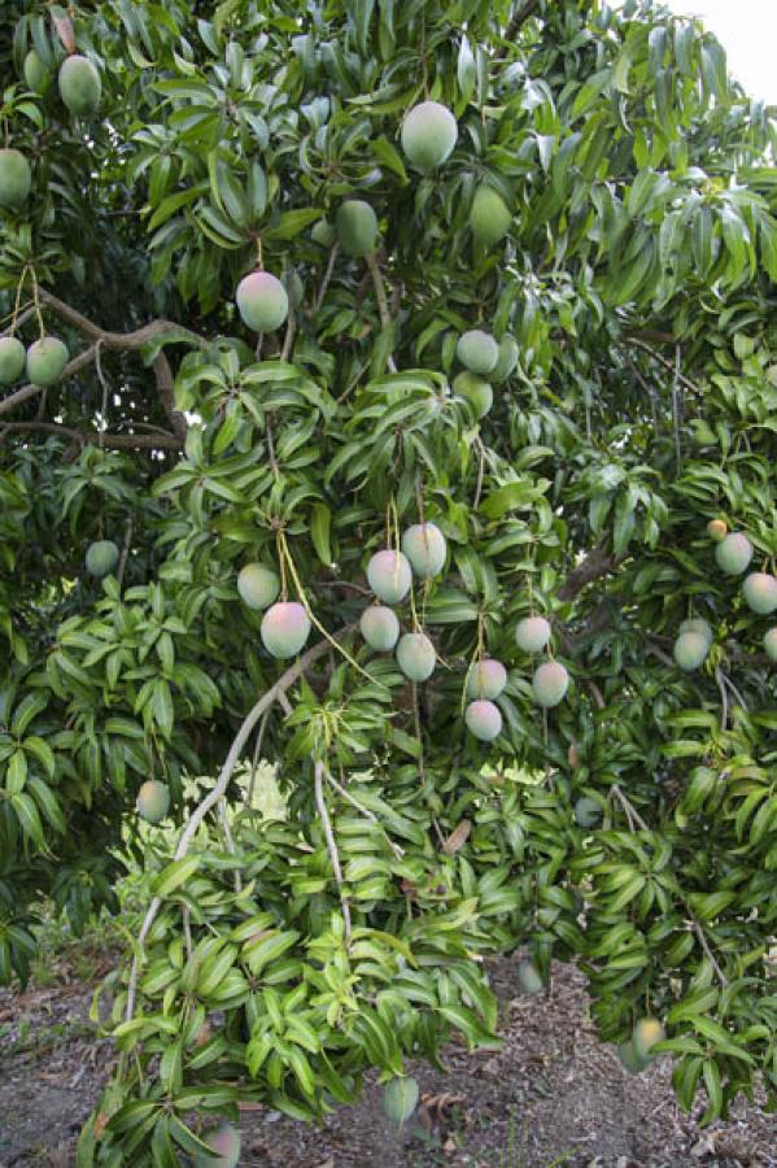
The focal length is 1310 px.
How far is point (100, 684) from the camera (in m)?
2.416
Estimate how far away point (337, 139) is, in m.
2.086
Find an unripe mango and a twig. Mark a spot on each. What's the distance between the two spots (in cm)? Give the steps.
Unripe mango: pixel (428, 135), depth ~ 198.8 cm
Twig: pixel (223, 784), depth ~ 220.7 cm
Difference across the image ~ 106.9 cm
Depth difference = 220.7 - 198.8 = 21.9 cm
Straight-line distance = sqrt(difference across the image**2 + depth difference**2) = sqrt(106.9**2 + 21.9**2) = 109.1 cm
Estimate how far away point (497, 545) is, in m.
2.365
